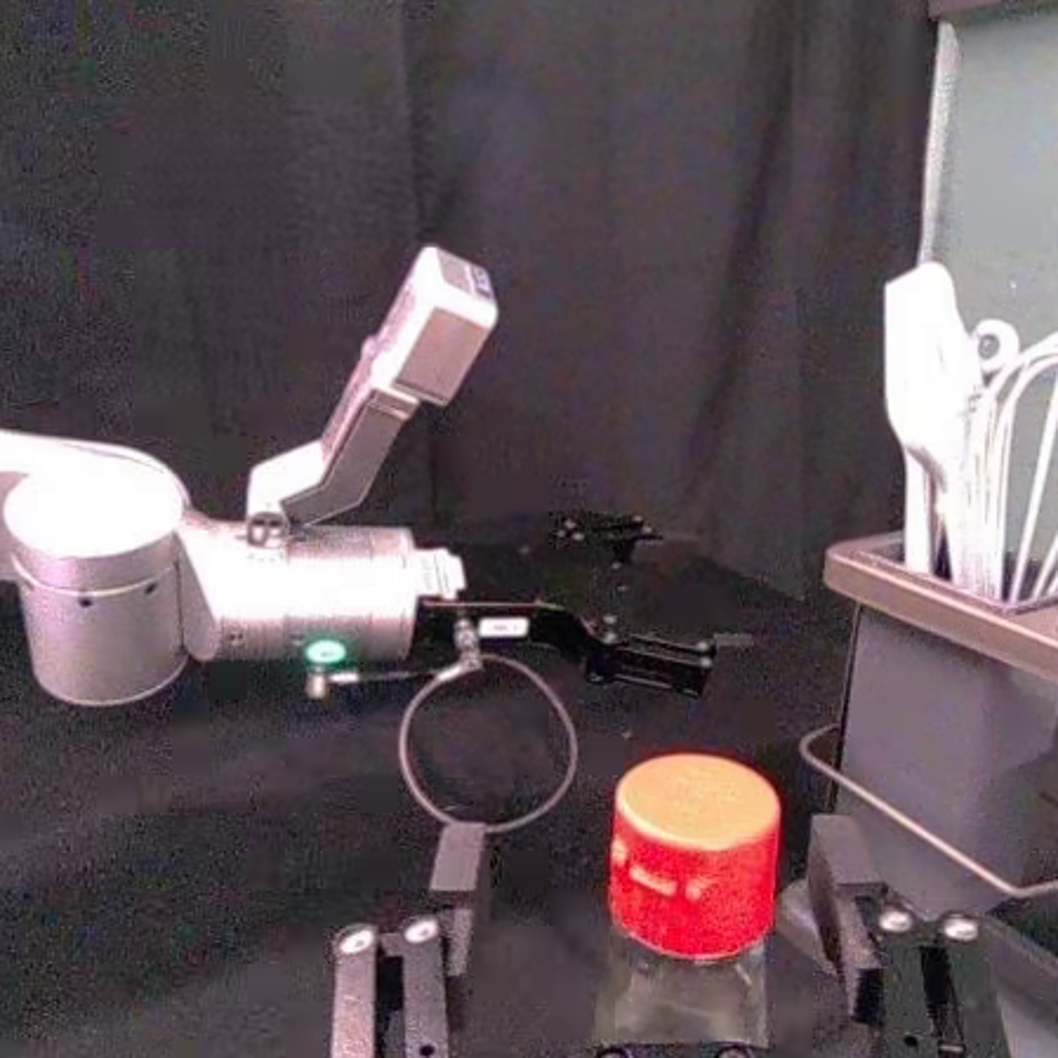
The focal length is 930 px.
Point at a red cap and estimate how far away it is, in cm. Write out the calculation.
Pixel: (693, 854)
Edge pixels: (689, 956), (699, 756)
Span in the image = √((699 - 689)² + (956 - 756)²) = 200 px
Physical span ≈ 3.4 cm
Distance = focal length × physical span / span in the image = 930 × 3.4 / 200 = 15.8 cm
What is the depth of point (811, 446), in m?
0.946
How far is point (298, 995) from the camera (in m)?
0.336
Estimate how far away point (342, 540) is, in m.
0.379
